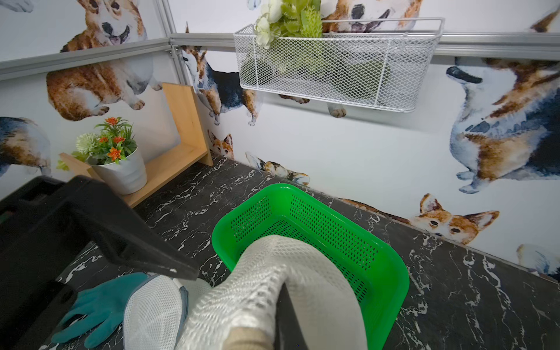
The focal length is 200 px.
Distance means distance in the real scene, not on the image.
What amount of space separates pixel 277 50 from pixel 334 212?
36.6 centimetres

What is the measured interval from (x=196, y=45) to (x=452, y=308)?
38.32 inches

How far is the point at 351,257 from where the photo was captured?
47.5cm

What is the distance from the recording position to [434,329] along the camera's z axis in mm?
384

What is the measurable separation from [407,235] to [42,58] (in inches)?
40.12

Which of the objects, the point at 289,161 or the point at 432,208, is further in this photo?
the point at 289,161

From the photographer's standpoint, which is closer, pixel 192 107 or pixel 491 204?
pixel 491 204

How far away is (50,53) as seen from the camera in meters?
0.484

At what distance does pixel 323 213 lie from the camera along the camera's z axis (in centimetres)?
50.2

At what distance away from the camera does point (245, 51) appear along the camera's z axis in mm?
450

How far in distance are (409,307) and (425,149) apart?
0.339m

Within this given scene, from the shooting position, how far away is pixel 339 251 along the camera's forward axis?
49.7 cm

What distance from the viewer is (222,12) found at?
0.566 meters

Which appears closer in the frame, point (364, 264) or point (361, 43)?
point (361, 43)

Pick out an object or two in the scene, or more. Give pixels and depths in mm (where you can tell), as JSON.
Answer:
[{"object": "mesh", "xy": [257, 272]}, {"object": "green perforated basket", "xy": [303, 218], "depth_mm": 558}]

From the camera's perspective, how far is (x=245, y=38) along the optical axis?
43.3 cm

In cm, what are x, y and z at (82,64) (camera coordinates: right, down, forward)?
(-50.7, -28.2, 52.4)

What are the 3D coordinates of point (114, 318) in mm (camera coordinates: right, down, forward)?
(-331, 277, 410)
